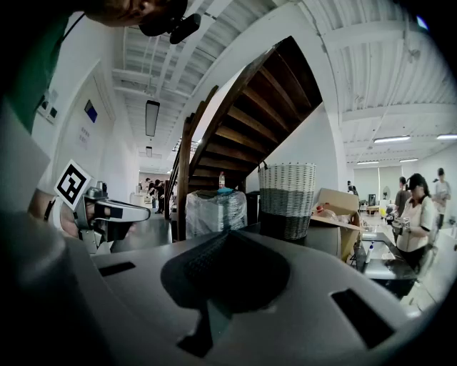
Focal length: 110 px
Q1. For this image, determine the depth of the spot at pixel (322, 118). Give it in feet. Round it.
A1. 4

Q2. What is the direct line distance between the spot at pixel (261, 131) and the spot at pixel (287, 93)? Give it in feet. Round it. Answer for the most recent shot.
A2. 2

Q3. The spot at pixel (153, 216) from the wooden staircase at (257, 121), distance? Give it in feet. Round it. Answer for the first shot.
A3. 14

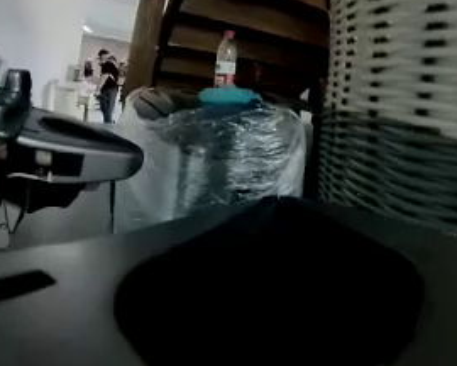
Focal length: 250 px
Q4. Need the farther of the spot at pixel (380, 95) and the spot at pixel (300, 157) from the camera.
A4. spot at pixel (300, 157)

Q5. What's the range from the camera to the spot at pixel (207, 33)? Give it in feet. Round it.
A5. 5

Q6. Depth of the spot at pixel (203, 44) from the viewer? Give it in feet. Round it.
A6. 5

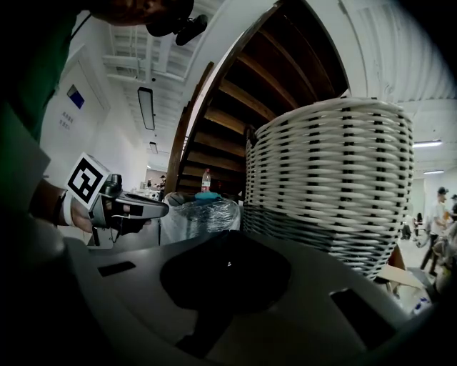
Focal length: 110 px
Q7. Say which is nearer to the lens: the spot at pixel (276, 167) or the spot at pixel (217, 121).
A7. spot at pixel (276, 167)

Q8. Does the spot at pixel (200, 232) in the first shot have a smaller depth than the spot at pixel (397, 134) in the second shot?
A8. nope

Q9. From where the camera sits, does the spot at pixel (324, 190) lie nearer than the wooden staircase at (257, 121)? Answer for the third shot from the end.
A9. yep

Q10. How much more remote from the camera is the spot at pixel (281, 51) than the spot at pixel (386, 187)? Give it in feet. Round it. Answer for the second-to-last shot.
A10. 5

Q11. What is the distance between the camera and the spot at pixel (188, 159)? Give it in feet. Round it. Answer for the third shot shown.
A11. 4

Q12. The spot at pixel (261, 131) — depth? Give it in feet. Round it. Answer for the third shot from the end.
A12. 5

